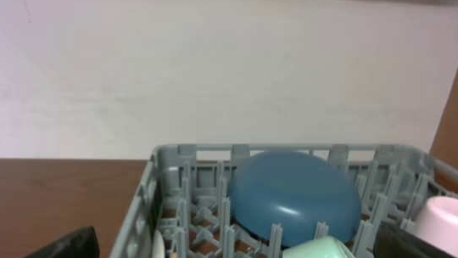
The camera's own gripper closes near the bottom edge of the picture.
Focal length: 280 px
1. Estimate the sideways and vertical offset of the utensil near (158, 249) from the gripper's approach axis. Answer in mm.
Move 100 mm left and 196 mm down.
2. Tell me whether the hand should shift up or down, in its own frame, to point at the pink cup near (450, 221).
Move the gripper down.
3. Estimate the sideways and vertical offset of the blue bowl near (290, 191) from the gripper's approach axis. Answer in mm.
Move 75 mm right and 139 mm down.
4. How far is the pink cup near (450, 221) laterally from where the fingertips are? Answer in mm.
Just about 254 mm right.
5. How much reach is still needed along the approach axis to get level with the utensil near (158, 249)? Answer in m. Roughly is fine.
0.20 m from the fingertips.
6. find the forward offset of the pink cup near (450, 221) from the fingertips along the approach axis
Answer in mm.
Approximately 186 mm.
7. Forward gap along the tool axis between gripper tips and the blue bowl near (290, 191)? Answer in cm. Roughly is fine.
Estimated 24 cm.
